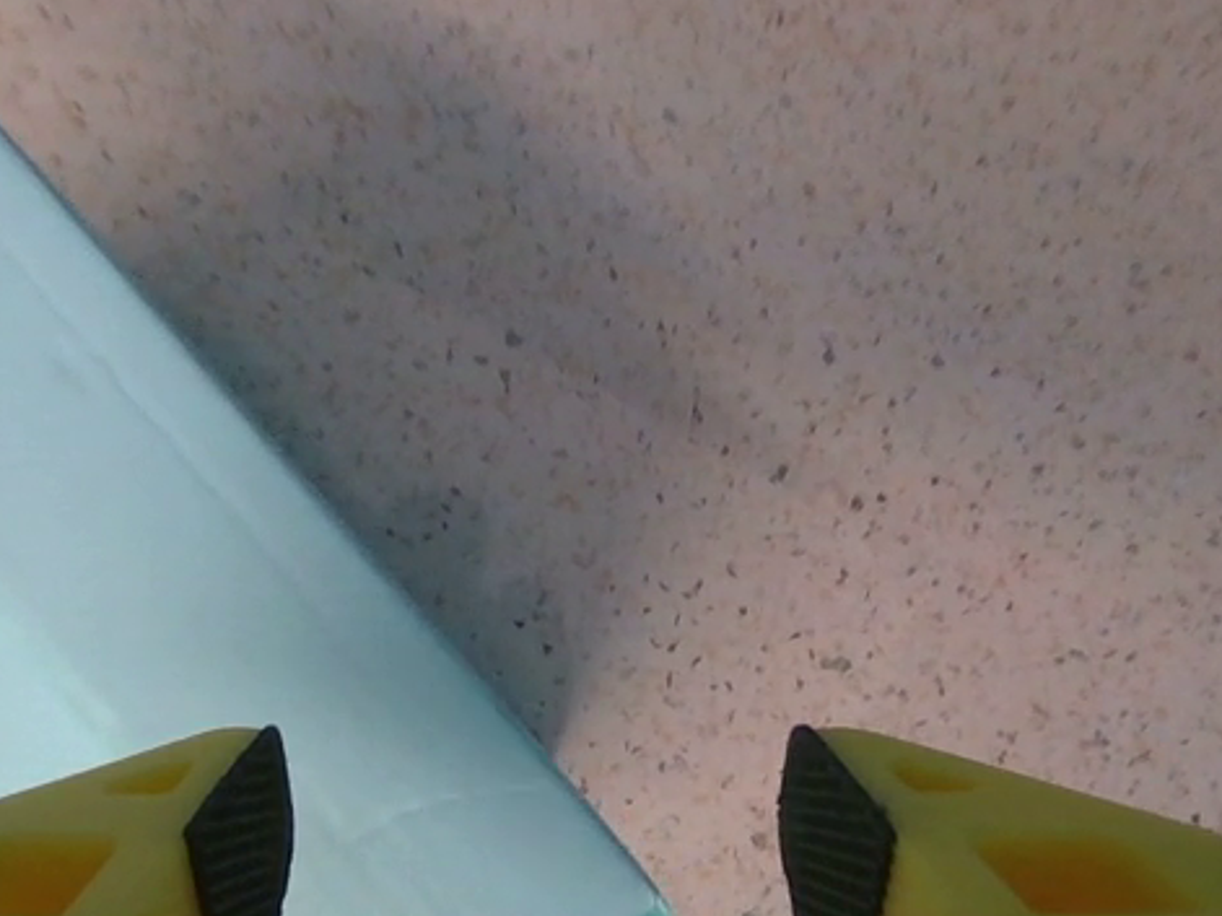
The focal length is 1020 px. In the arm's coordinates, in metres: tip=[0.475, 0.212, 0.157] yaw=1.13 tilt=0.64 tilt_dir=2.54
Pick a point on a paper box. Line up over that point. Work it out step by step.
Paper box: at (1, 564)
Where the gripper would land: (494, 711)
Offset right in the picture ~ -0.064 m
Offset up in the picture ~ 0.019 m
Picture right, in the arm's axes = (cos(yaw), sin(yaw)) = (cos(1.13), sin(1.13)) = (0.427, 0.904)
Picture up, in the arm's axes = (-sin(yaw), cos(yaw)) = (-0.904, 0.427)
Move = offset right * picture right + offset up * picture up = -0.064 * (0.427, 0.904) + 0.019 * (-0.904, 0.427) = (-0.045, -0.050) m
New position = tip + move = (0.475, 0.212) + (-0.045, -0.050) = (0.430, 0.162) m
Length of the move = sqrt((-0.045)**2 + (-0.050)**2) = 0.067 m
Lined up already (within 0.02 m)? 0.067 >= 0.02, so no
